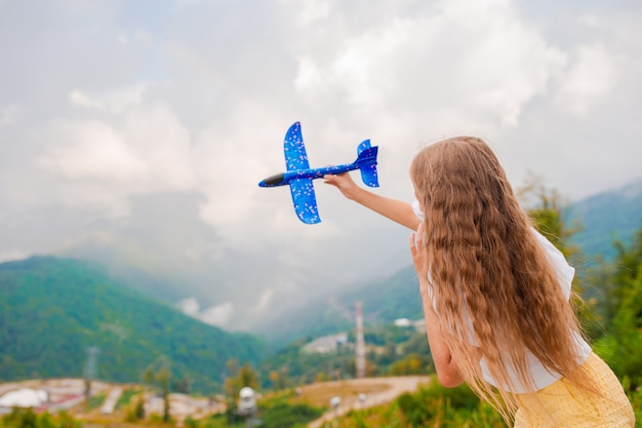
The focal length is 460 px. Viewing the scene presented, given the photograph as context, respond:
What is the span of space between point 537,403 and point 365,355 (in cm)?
4105

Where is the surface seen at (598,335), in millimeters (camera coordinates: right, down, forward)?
(3221, 1405, 5398)

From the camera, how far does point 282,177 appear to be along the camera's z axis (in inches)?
99.0

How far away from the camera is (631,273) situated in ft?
26.7

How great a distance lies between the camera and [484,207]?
1409 mm

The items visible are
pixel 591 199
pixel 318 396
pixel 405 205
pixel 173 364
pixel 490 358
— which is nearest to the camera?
pixel 490 358

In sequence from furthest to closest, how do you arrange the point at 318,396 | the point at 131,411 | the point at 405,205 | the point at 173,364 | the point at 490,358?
the point at 173,364 → the point at 318,396 → the point at 131,411 → the point at 405,205 → the point at 490,358

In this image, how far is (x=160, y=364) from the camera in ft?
192

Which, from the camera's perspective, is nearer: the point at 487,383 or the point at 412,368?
the point at 487,383

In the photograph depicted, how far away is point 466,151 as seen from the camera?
1.46m

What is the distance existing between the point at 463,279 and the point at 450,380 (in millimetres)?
359

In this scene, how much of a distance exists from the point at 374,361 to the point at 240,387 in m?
16.3

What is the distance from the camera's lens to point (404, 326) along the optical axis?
4850 cm

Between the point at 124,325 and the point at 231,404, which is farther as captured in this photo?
the point at 124,325

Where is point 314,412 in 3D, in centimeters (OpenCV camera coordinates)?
(-32, 961, 2256)

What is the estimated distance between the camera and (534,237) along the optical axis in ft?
4.70

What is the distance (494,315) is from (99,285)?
82.8 m

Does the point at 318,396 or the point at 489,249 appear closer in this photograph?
the point at 489,249

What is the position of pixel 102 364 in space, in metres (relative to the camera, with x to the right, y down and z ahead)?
(-25.92, 17.85, 55.03)

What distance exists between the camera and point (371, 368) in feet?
112

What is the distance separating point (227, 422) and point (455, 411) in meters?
22.3

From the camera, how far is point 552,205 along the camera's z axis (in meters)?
10.9

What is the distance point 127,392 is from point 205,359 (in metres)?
25.0
